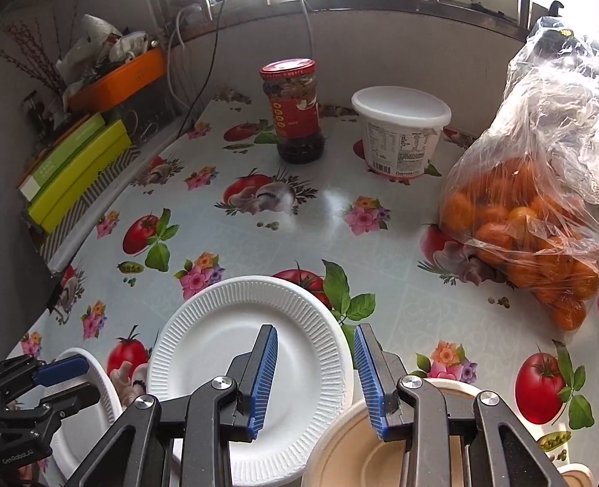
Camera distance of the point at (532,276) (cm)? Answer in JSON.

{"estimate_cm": 17.0}

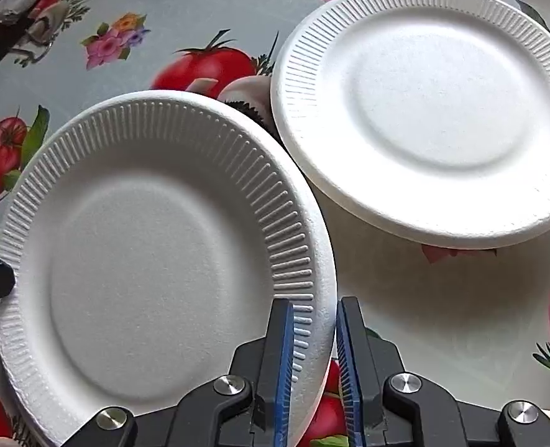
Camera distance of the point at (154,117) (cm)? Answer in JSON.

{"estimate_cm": 15.6}

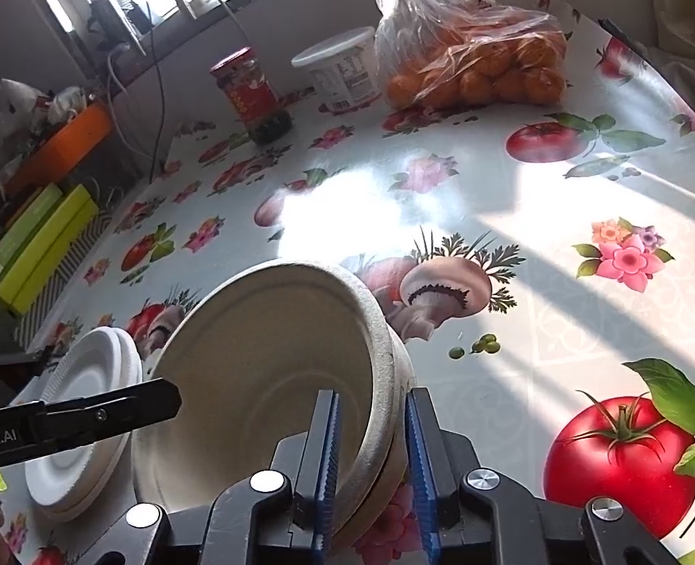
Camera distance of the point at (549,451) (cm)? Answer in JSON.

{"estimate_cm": 14.5}

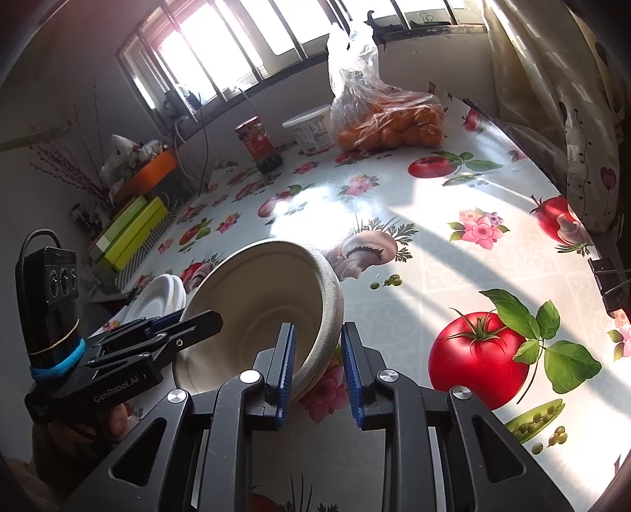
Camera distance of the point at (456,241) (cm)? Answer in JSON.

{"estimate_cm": 18.4}

